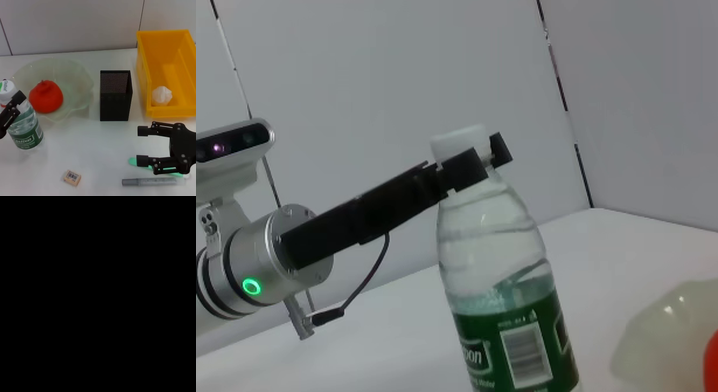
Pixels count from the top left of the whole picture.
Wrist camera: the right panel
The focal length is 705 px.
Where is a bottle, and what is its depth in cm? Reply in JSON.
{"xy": [510, 334], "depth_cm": 38.6}
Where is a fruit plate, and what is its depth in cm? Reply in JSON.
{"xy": [668, 346], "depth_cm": 47.4}
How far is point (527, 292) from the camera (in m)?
0.39
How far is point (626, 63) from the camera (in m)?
0.80
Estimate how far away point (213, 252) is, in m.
0.52
